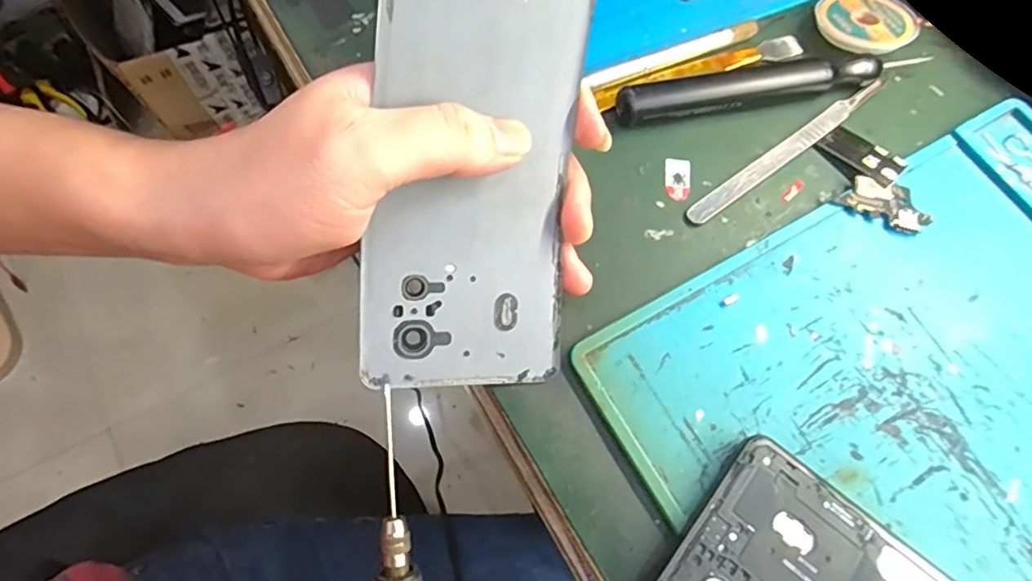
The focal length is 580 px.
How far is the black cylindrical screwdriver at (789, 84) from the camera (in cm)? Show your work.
Edge pixels: (616, 110), (929, 58)
Actual size across the view ~ 14.4 cm
Size in the image = sqrt((929 - 616)**2 + (110 - 58)**2) = 317 px
Distance from the camera = focal length * actual size / size in the image = 580 * 14.4 / 317 = 26.3 cm
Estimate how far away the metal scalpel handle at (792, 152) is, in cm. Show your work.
Edge pixels: (688, 221), (883, 81)
Actual size across the view ~ 10.7 cm
Size in the image = sqrt((883 - 688)**2 + (221 - 81)**2) = 240 px
Distance from the camera = focal length * actual size / size in the image = 580 * 10.7 / 240 = 25.9 cm
